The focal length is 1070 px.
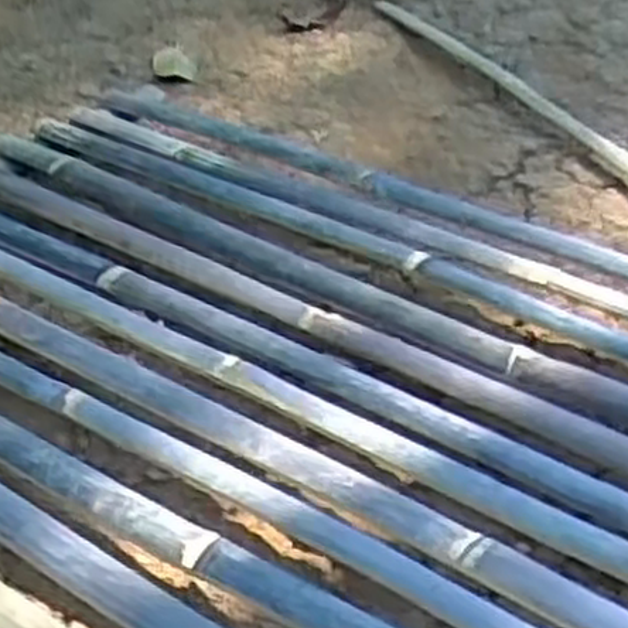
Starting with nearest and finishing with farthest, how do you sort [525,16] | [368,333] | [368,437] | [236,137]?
[368,437] < [368,333] < [236,137] < [525,16]

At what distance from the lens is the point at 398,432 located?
2.507 ft

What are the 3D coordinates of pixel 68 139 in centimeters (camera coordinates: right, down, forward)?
(-27.0, -19.2, 119.8)

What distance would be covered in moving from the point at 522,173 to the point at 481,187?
0.173ft

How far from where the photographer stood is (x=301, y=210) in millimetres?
1031

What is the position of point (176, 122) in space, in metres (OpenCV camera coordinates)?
(-0.156, -0.217, 1.230)

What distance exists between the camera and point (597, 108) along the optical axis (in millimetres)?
1258

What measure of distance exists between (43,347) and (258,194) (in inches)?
11.41

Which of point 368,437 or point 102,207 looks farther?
point 102,207

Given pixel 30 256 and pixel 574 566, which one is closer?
pixel 574 566

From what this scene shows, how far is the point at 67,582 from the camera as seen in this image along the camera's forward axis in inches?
26.27

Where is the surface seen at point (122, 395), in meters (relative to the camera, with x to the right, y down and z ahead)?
(-0.143, 0.061, 0.808)

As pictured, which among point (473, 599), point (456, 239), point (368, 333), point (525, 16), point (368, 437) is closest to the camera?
point (473, 599)

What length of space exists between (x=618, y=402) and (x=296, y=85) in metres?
0.692

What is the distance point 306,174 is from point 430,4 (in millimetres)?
593

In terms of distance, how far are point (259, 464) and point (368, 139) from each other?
58.6 cm

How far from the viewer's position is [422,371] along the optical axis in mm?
829

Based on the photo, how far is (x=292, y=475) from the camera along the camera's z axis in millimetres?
727

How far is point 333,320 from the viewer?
886mm

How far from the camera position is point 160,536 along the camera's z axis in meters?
0.698

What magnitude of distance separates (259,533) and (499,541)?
0.173m

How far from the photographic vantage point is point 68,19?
1.547 metres

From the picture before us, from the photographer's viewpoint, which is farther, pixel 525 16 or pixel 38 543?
pixel 525 16
